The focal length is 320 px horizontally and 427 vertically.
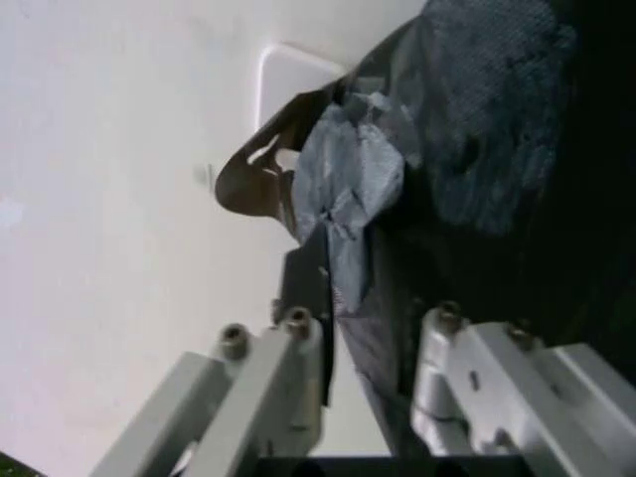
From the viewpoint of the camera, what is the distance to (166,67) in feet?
0.537

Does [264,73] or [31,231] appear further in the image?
[31,231]

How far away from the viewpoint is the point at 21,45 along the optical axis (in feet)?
0.621

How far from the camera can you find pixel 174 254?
0.234 metres

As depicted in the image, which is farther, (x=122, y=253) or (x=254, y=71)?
(x=122, y=253)

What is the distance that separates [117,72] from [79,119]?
5.0 centimetres

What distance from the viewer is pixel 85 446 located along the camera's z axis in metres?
0.370

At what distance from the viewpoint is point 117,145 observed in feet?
0.667

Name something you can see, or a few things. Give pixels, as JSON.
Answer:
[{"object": "garbage bag", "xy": [348, 200]}]

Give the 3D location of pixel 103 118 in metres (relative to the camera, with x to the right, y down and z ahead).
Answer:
(-0.130, -0.056, 0.197)

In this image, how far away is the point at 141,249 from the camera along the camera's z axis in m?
0.246

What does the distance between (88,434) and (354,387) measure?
1.056ft

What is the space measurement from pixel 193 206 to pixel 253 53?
0.296ft

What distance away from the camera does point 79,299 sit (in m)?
0.303

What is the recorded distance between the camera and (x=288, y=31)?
13.5 centimetres

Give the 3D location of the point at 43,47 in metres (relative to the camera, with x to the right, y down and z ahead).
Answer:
(-0.156, -0.084, 0.185)

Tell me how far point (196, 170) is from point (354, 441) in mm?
198

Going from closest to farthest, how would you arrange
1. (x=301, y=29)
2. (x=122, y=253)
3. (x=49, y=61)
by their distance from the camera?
(x=301, y=29) < (x=49, y=61) < (x=122, y=253)
